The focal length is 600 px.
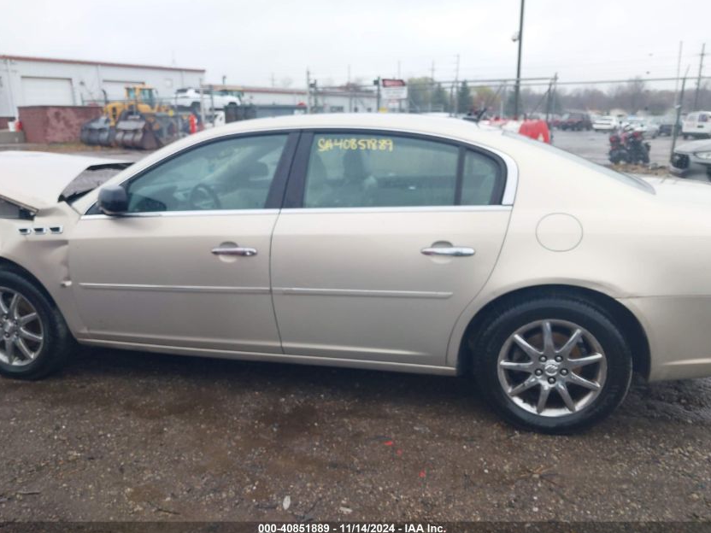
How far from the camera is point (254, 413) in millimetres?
3286

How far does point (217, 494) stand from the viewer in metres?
2.62

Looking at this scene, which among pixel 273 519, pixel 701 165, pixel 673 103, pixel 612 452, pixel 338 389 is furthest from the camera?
pixel 673 103

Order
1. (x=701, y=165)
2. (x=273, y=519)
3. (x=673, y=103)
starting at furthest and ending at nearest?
(x=673, y=103) → (x=701, y=165) → (x=273, y=519)

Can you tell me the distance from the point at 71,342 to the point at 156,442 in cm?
111

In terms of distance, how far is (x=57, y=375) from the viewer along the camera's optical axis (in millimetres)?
3787

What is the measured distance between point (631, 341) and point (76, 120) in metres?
30.1

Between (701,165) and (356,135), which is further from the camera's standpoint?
(701,165)

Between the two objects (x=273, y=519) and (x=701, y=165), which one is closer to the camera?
(x=273, y=519)

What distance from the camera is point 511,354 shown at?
3.00m

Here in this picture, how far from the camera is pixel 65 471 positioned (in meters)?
2.79

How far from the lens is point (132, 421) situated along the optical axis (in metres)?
3.23

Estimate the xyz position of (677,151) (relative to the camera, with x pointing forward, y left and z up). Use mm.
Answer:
(8722, -4672, 1670)

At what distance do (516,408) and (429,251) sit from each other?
92 cm

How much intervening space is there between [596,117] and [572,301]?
1345 inches

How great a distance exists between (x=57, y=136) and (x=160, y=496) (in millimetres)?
29260

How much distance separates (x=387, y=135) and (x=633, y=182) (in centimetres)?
138

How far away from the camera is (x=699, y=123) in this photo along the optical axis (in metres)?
16.9

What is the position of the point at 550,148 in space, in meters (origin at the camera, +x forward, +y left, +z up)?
(3.28, -1.07, 0.65)

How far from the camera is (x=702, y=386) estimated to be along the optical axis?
11.7ft

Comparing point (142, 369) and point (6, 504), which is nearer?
point (6, 504)

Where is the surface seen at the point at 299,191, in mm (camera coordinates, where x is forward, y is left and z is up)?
(3195, 298, 398)

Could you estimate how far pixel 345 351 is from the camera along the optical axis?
3.20 meters
